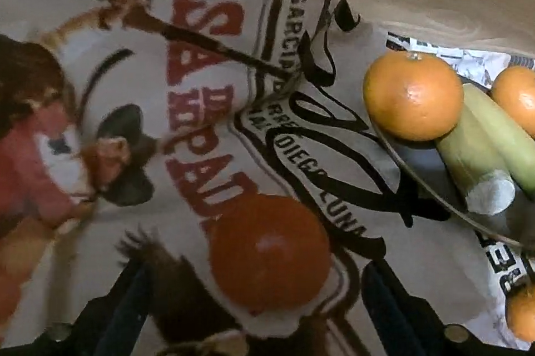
Is the width of the red tomato at x=271, y=249 above 8 cm?
no
What distance separates the dark plate at x=518, y=224 from the small orange at x=412, y=93?
Taking depth into account, the dark plate at x=518, y=224 and the small orange at x=412, y=93 are 11.2 cm apart.
Which one is more in the foreground, the dark plate or the red tomato at x=271, y=249?
Between the dark plate and the red tomato at x=271, y=249, the one closer to the camera is the red tomato.
